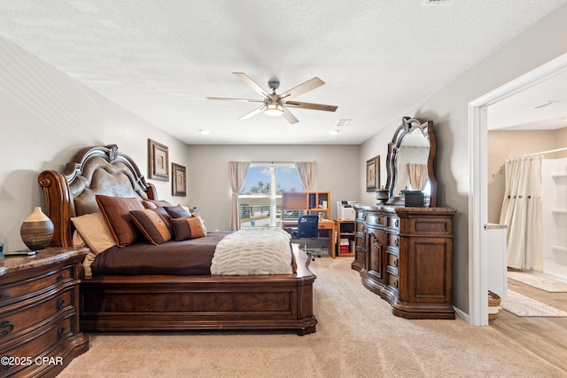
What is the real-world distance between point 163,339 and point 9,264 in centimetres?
126

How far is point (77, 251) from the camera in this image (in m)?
2.13

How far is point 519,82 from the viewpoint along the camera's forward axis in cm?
212

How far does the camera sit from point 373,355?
2141mm

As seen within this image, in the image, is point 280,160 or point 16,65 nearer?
point 16,65

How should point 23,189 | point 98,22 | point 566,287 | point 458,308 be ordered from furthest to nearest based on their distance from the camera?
1. point 566,287
2. point 458,308
3. point 23,189
4. point 98,22

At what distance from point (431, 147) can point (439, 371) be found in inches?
85.3

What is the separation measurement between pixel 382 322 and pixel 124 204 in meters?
2.82

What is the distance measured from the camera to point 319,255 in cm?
573

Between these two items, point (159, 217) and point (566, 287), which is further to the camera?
point (566, 287)

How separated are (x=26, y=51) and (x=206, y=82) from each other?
144 cm

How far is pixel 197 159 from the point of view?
250 inches

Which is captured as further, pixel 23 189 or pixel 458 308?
pixel 458 308

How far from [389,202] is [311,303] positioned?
214 cm

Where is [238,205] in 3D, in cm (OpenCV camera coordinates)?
(-100, 37, 639)

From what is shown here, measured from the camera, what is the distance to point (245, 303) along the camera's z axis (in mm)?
2469

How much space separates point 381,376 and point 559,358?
140 cm

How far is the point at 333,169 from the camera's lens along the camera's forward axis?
21.3 feet

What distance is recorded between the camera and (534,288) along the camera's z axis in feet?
12.2

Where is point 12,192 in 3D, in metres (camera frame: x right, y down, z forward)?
(-2.12, 0.02, 2.23)

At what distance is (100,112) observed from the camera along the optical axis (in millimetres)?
3264

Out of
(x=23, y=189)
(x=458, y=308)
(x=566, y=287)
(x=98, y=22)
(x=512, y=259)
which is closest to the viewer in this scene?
(x=98, y=22)

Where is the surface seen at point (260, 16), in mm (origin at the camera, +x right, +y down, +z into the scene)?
(-148, -1128, 1865)
